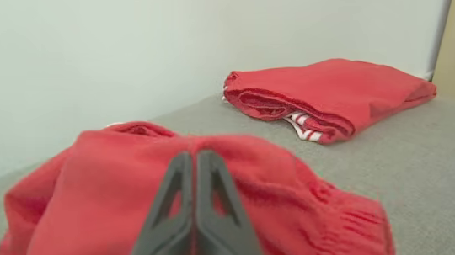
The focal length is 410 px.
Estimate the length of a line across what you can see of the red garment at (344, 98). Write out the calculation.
Actual span ≈ 23.1 cm
Opposite edges: (242, 112), (434, 87)
Span in the image = √((434 − 242)² + (112 − 87)²) = 194 px
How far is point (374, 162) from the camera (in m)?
0.37
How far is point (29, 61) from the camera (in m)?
0.52
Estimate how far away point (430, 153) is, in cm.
38.7
